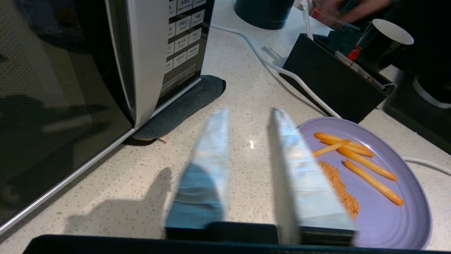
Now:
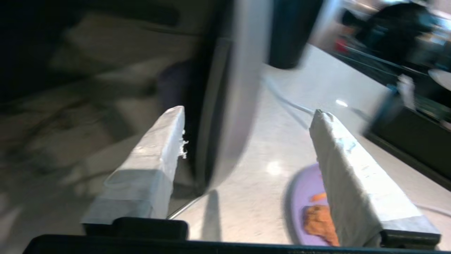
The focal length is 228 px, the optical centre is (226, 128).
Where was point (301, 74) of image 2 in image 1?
[285, 34]
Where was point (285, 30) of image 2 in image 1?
out of view
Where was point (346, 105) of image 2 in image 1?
hidden
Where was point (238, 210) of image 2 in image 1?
[229, 173]
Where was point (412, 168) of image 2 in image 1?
[397, 125]
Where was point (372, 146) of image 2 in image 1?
hidden
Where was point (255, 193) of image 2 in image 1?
[246, 154]
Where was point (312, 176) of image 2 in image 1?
[305, 134]
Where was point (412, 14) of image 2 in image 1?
out of view
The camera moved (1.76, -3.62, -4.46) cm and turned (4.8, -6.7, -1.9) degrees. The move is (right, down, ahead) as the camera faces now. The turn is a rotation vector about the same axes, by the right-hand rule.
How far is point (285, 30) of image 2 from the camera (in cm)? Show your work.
Same point in image 1: out of view, so can't triangulate
Depth by eye ≈ 52.2 cm
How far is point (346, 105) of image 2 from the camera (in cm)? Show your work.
Same point in image 1: hidden, so can't triangulate
Depth by eye ≈ 53.5 cm
